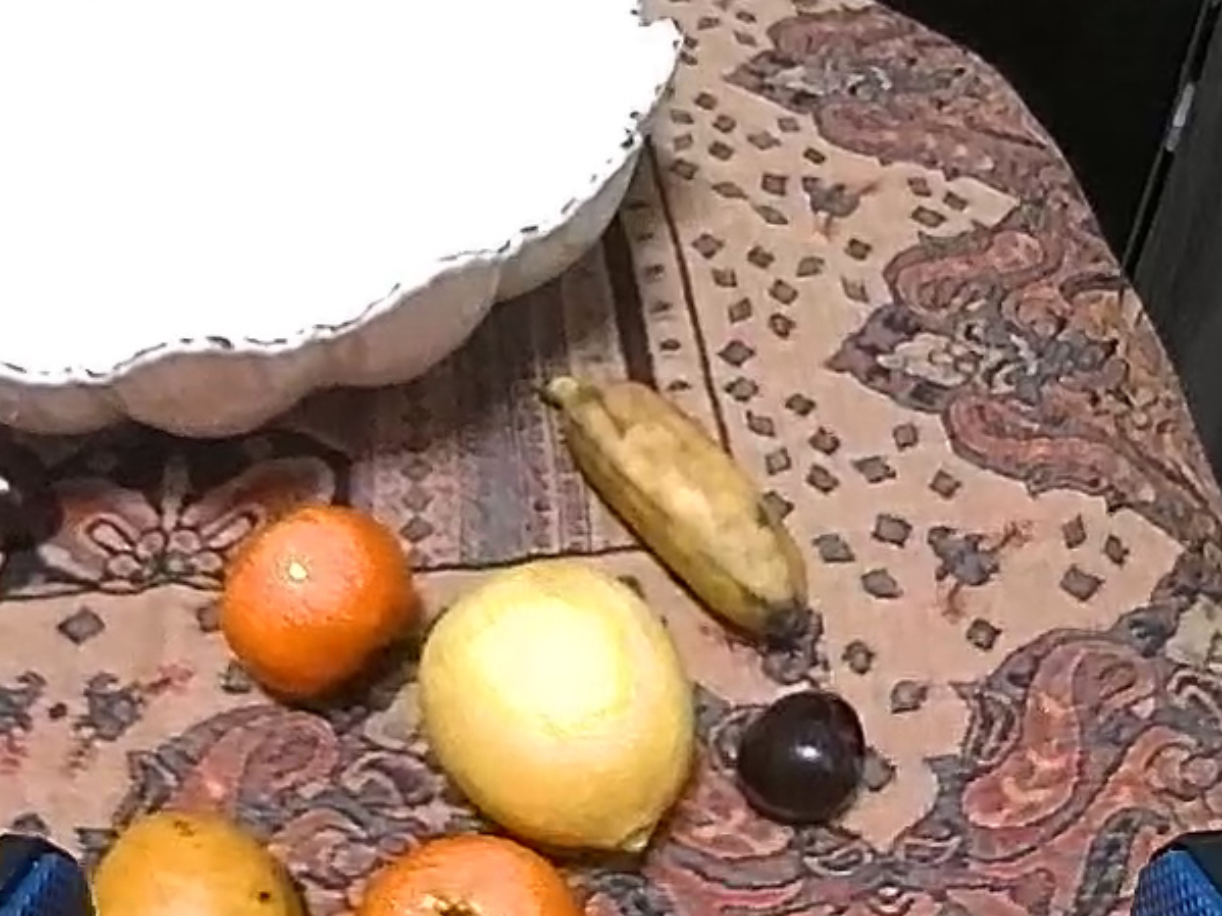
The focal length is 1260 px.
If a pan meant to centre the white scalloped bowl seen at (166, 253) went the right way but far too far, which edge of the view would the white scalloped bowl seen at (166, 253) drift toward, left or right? right
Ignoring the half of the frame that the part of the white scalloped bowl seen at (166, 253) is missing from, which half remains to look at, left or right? left
